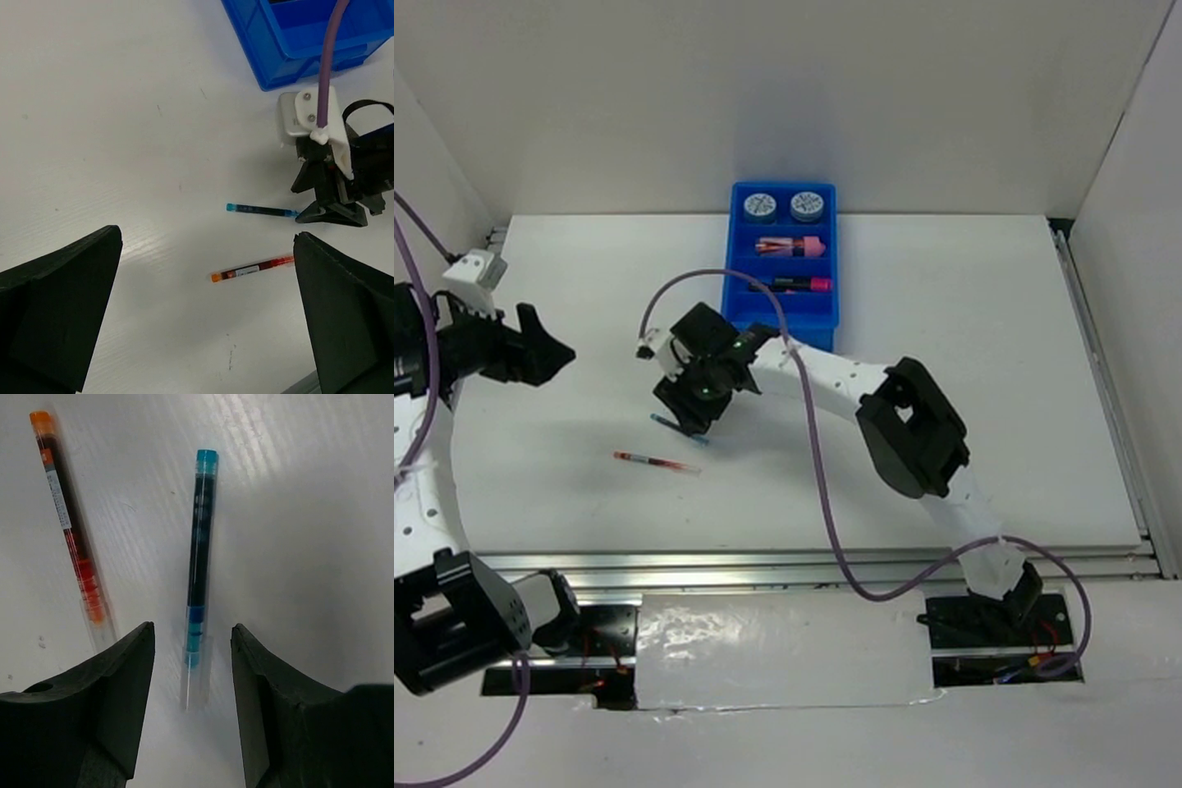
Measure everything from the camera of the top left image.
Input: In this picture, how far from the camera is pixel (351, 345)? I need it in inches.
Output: Approx. 3.2 in.
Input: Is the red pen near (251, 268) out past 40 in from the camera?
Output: No.
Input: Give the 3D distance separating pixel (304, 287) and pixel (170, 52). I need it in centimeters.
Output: Approx. 39.0 cm.
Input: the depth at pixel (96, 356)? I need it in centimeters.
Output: Approx. 34.0 cm.
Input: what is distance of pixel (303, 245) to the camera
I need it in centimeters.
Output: Approx. 13.0 cm.
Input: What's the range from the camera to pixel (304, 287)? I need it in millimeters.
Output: Approx. 125 mm.
